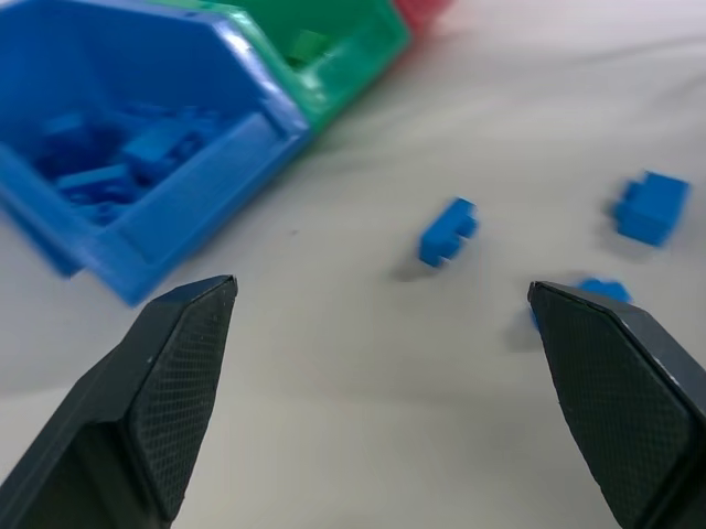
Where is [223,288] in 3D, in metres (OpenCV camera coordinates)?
(-0.028, 0.005, 0.095)

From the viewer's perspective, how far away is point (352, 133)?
271 millimetres

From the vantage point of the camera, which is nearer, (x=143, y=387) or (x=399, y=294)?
(x=143, y=387)

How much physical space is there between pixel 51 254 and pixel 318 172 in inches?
5.36

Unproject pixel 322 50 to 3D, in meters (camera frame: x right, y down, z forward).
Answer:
(-0.017, -0.126, 0.252)

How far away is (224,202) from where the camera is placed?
0.19 metres

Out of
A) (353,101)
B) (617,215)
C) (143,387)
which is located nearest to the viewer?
(143,387)

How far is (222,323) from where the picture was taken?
9.4 centimetres

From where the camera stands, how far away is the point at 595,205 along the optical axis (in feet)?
0.71

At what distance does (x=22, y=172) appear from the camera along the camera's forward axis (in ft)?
0.50

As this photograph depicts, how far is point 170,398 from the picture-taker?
6.7cm

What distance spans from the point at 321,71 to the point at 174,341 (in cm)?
21.0

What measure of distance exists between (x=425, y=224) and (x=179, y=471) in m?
0.17

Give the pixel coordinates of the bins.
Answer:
(232, 110)

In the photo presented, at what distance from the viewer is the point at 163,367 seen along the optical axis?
0.07m

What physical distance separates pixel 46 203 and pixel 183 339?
116 mm

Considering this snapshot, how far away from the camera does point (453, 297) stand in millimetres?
188

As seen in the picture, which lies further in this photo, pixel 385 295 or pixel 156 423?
pixel 385 295
